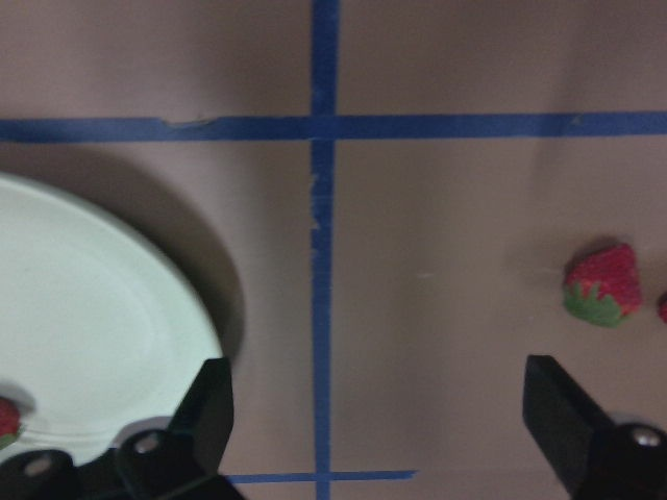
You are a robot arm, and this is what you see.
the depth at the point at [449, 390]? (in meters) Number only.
0.276
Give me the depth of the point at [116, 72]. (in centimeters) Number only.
17.7
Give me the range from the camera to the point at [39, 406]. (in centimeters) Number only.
26.6
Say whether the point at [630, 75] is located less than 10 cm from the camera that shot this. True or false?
False.
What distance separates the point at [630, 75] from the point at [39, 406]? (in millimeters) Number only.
325
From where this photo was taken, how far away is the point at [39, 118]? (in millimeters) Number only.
185
